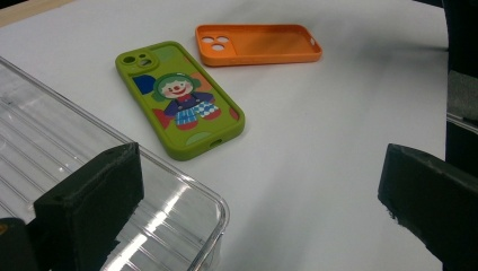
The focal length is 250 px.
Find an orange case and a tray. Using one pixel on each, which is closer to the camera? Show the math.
Orange case: pixel (232, 44), depth ≈ 31.1 cm
Tray: pixel (53, 137), depth ≈ 20.5 cm
Compare the depths: 20.5 < 31.1
Closer to the camera: tray
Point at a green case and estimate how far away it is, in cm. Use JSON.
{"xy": [194, 115], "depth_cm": 21.8}
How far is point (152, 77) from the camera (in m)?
0.247
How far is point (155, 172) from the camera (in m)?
0.192
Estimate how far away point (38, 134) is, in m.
0.205
